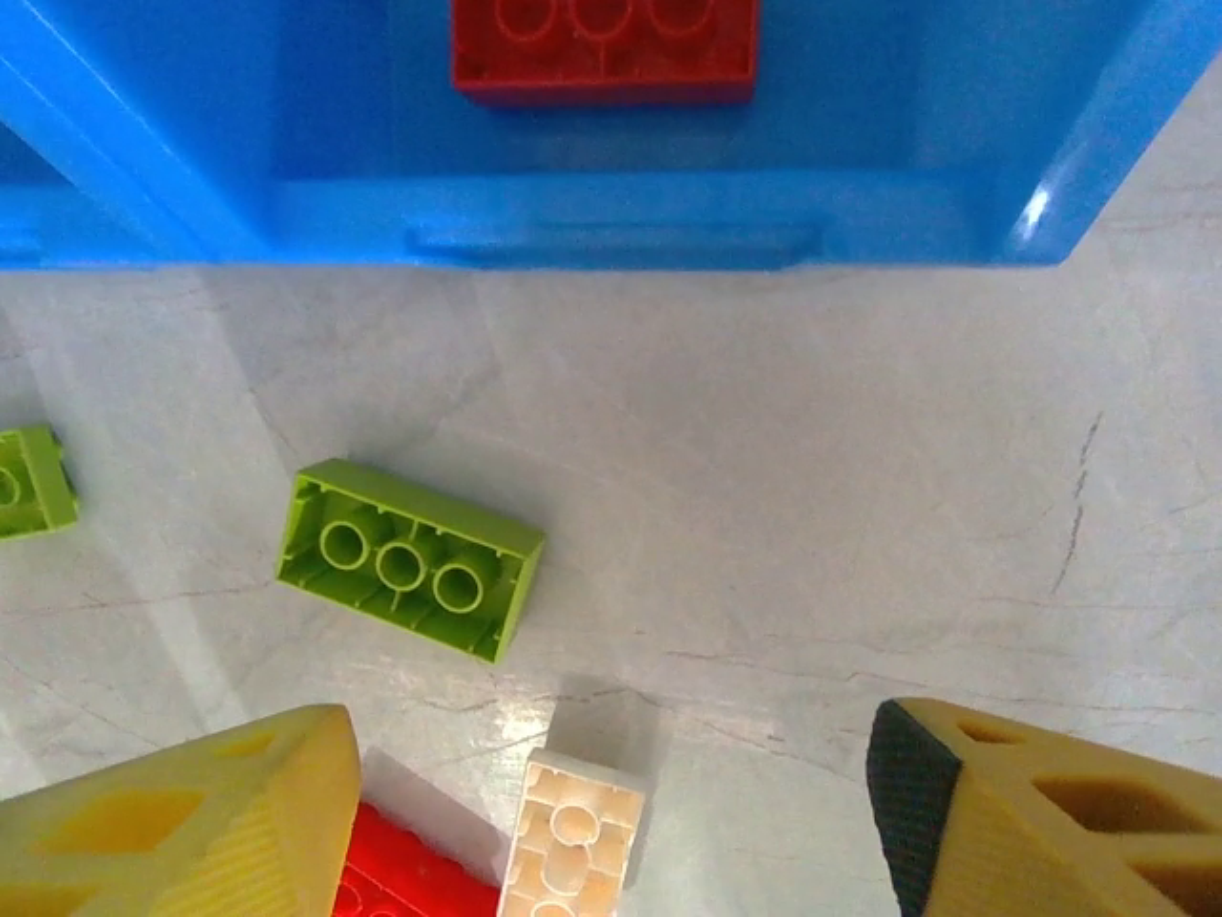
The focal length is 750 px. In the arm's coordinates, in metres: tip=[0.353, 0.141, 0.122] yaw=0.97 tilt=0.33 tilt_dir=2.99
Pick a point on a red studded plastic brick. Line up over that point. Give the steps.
Red studded plastic brick: pixel (524, 52)
Going straight down, the gripper lands at: (672, 526)
Error right in the image ≈ -0.029 m
Error up in the image ≈ 0.110 m
Image right, in the arm's axes = (cos(yaw), sin(yaw)) = (cos(0.97), sin(0.97)) = (0.565, 0.825)
Image up, in the arm's axes = (-sin(yaw), cos(yaw)) = (-0.825, 0.565)
Move = error right × image right + error up × image up = -0.029 × (0.565, 0.825) + 0.110 × (-0.825, 0.565) = (-0.107, 0.038) m
Target = tip + move = (0.353, 0.141) + (-0.107, 0.038) = (0.246, 0.179) m
Distance to move = √((-0.107)² + 0.038²) = 0.114 m
Already lined up (within 0.02 m)? 0.114 ≥ 0.02, so no
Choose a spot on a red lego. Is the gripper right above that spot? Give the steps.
Red lego: pixel (396, 877)
Going straight down, the gripper lands at: (672, 526)
Error right in the image ≈ -0.077 m
Error up in the image ≈ -0.103 m
Image right, in the arm's axes = (cos(yaw), sin(yaw)) = (cos(0.97), sin(0.97)) = (0.565, 0.825)
Image up, in the arm's axes = (-sin(yaw), cos(yaw)) = (-0.825, 0.565)
Move = error right × image right + error up × image up = -0.077 × (0.565, 0.825) + (-0.103) × (-0.825, 0.565) = (0.041, -0.122) m
Target = tip + move = (0.353, 0.141) + (0.041, -0.122) = (0.394, 0.019) m
Distance to move = √(0.041² + (-0.122)²) = 0.129 m
Lined up (within 0.02 m)? 0.129 ≥ 0.02, so no
